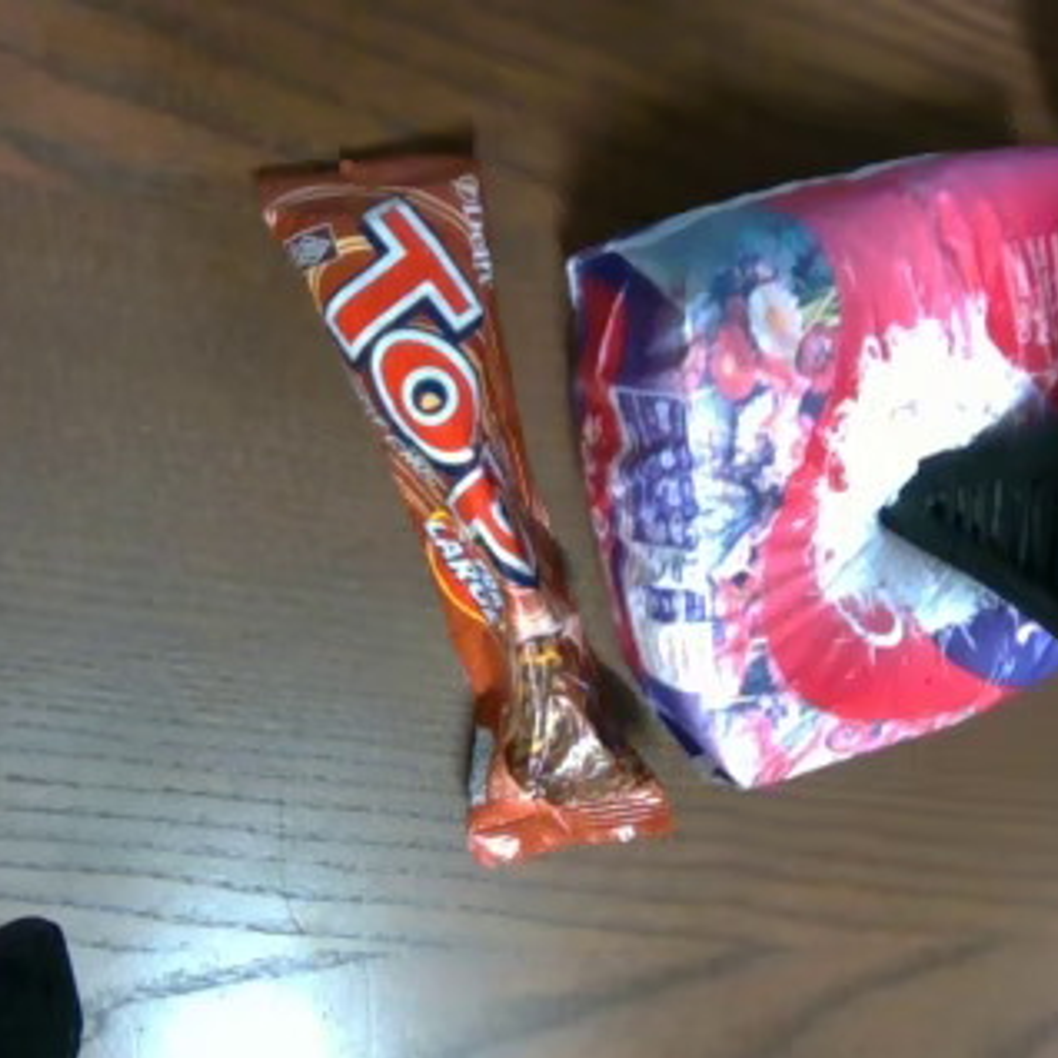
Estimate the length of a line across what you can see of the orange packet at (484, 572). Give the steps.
True size ≈ 16.9 cm
Endpoints: (362, 164), (565, 843)
Apparent size = sqrt((565 - 362)^2 + (843 - 164)^2) = 709 px
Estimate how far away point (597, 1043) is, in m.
0.312
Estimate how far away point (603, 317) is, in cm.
23.8
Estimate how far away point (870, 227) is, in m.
0.225
